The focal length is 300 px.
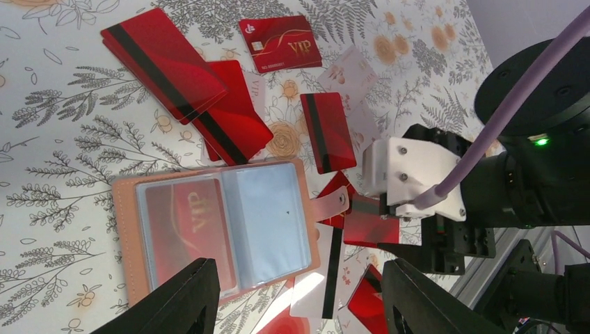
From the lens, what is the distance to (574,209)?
7.18 inches

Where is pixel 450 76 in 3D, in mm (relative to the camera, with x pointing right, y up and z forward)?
(247, 143, 479)

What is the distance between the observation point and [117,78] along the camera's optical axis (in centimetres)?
22.3

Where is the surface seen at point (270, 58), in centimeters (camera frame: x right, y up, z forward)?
(-2.6, 10.7, 29.8)

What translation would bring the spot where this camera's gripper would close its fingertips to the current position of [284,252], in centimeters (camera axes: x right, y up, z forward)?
(-1.2, -4.0, 16.4)

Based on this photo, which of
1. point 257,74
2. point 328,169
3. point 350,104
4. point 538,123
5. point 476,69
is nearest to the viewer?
point 538,123

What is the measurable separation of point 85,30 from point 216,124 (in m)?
0.113

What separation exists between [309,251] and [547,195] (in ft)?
0.593

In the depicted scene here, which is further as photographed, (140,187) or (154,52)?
(154,52)

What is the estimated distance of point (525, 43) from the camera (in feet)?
1.847

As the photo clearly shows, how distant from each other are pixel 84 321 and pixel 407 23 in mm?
496

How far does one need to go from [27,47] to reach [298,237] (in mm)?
241

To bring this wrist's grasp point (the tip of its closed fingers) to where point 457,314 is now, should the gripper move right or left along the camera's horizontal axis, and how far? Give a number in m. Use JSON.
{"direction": "right", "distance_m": 0.030}

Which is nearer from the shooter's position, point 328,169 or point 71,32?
point 71,32

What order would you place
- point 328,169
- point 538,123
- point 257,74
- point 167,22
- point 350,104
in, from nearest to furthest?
point 538,123
point 167,22
point 257,74
point 328,169
point 350,104

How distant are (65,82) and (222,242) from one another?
158 mm

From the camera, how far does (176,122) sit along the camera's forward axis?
0.241 m

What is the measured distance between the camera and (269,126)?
0.939ft

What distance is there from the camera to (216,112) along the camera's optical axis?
257 millimetres

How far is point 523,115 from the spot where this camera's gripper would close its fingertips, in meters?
0.132

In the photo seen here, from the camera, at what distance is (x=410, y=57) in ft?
1.407

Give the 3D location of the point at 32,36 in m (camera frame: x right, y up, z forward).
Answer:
(-0.177, 0.087, 0.200)

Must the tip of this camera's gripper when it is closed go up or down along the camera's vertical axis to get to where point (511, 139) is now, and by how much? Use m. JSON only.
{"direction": "up", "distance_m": 0.048}

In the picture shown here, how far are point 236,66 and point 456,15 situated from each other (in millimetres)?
456

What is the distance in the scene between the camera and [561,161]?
150 millimetres

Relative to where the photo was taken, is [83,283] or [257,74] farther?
[257,74]

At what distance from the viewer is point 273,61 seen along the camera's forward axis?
0.299 metres
